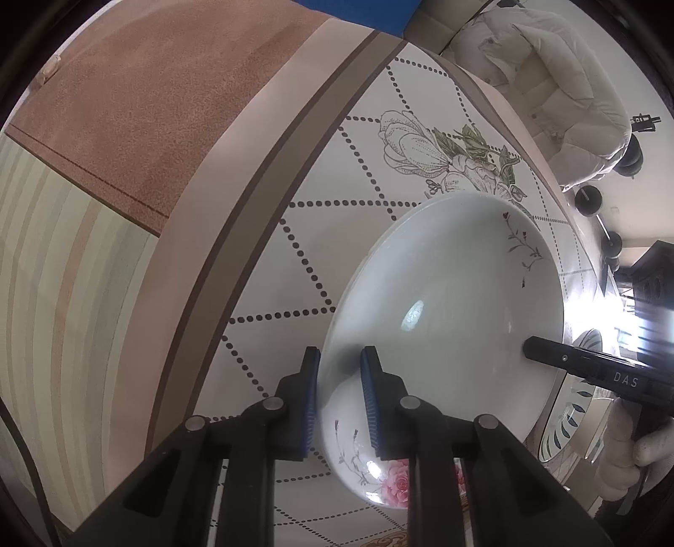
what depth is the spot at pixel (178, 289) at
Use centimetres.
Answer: 11.7
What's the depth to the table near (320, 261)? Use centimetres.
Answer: 13.7
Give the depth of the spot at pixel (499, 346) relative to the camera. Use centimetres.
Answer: 17.2
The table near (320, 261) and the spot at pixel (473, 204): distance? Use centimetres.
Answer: 9.2
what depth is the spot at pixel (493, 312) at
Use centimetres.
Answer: 16.6
